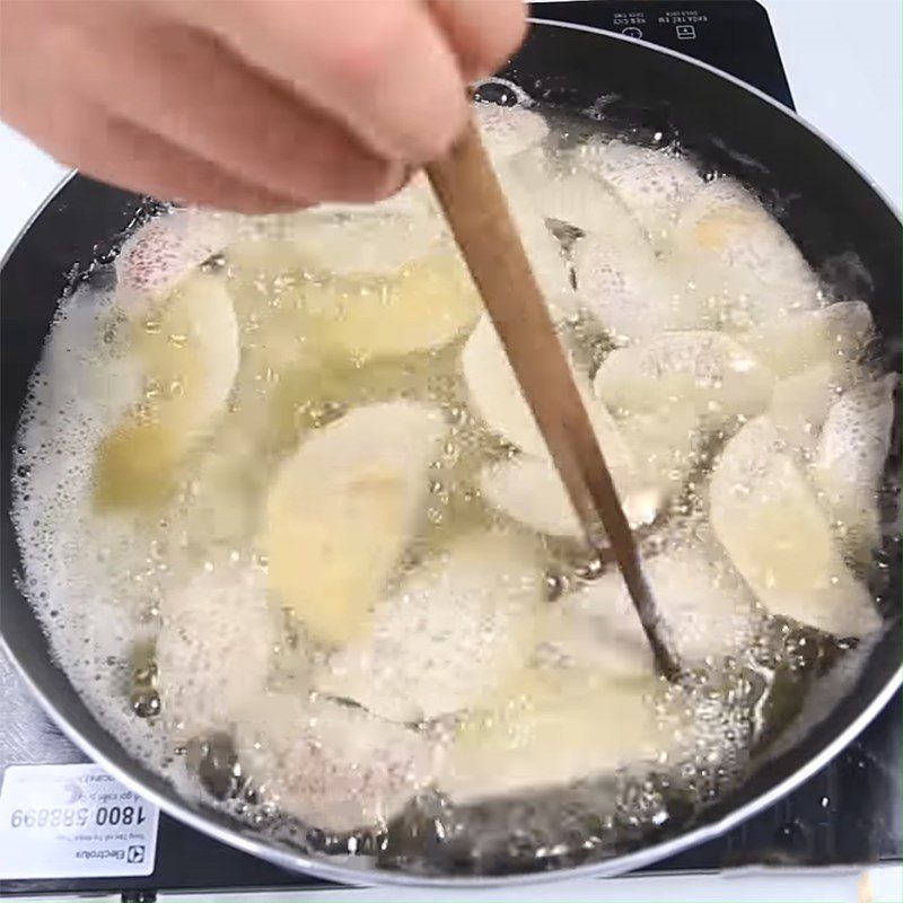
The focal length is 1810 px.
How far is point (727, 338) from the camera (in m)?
0.546
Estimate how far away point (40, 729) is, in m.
0.491
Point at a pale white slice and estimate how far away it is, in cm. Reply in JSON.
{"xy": [349, 514], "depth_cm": 50.7}
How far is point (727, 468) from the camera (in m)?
0.519
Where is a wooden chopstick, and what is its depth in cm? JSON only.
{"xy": [540, 361], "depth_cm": 40.7}
